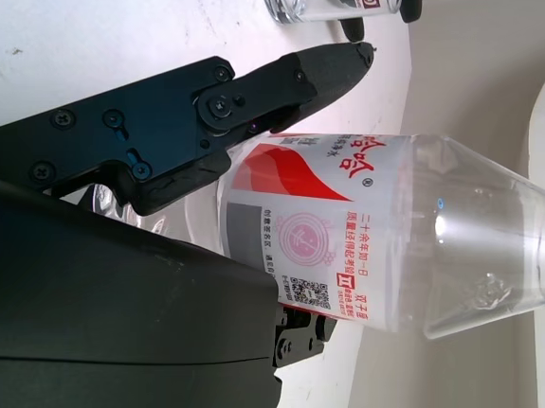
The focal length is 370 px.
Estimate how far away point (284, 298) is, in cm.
11.9
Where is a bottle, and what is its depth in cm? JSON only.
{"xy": [390, 233], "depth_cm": 9.8}
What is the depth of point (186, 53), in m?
0.19
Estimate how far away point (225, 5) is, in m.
0.22
